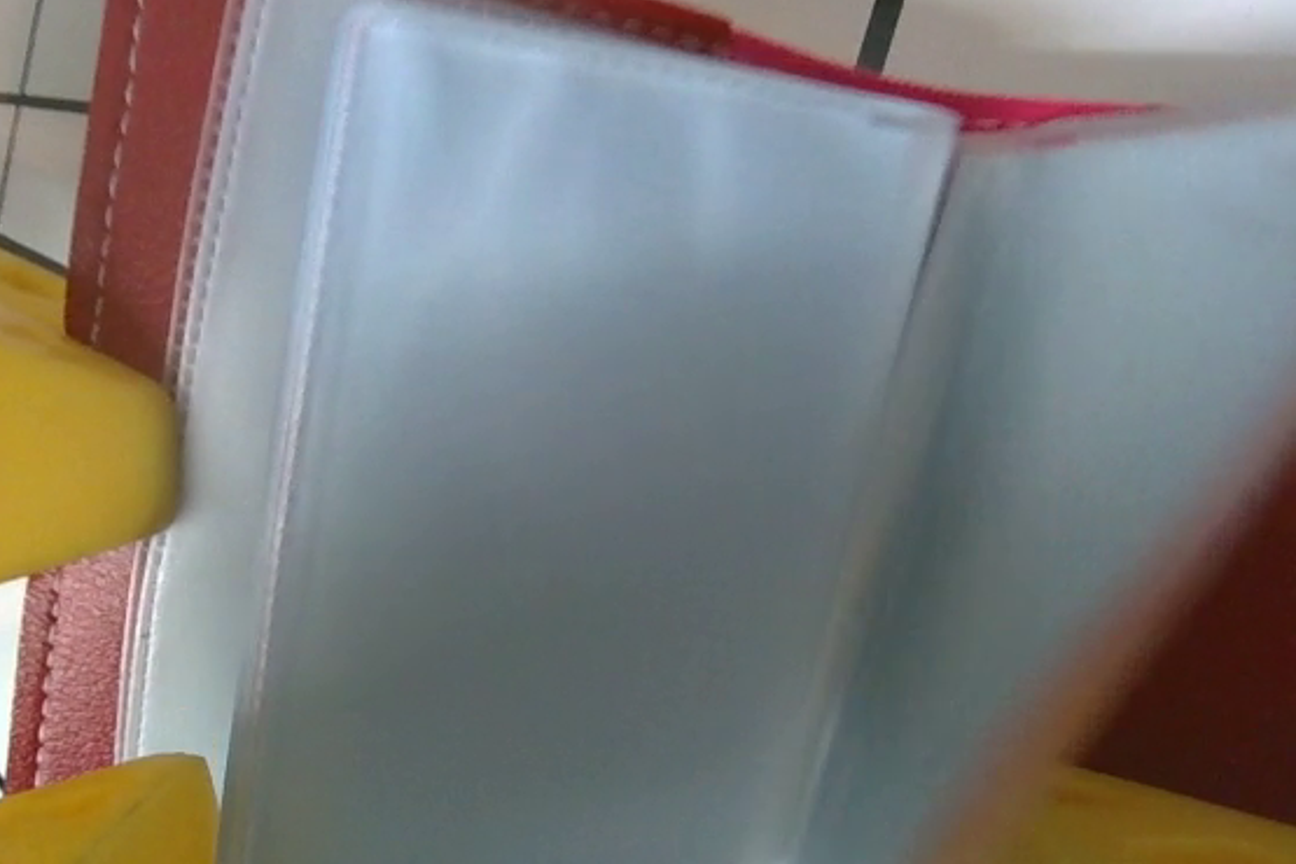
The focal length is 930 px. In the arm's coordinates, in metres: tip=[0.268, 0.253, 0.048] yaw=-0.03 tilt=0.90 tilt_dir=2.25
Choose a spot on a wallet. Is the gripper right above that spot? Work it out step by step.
Wallet: pixel (479, 248)
Going straight down, the gripper lands at: (568, 798)
Offset right in the picture ≈ 0.011 m (as if seen from straight overhead; perspective puts the point's pixel left of the landing spot)
Offset up in the picture ≈ 0.048 m
Picture right, in the arm's axes = (cos(yaw), sin(yaw)) = (cos(-0.03), sin(-0.03)) = (1.000, -0.030)
Picture up, in the arm's axes = (-sin(yaw), cos(yaw)) = (0.030, 1.000)
Move = offset right × picture right + offset up × picture up = 0.011 × (1.000, -0.030) + 0.048 × (0.030, 1.000) = (0.012, 0.048) m
Goal = tip + move = (0.268, 0.253) + (0.012, 0.048) = (0.280, 0.301) m
Length of the move = √(0.012² + 0.048²) = 0.049 m
Lined up (within 0.02 m)? 0.049 ≥ 0.02, so no
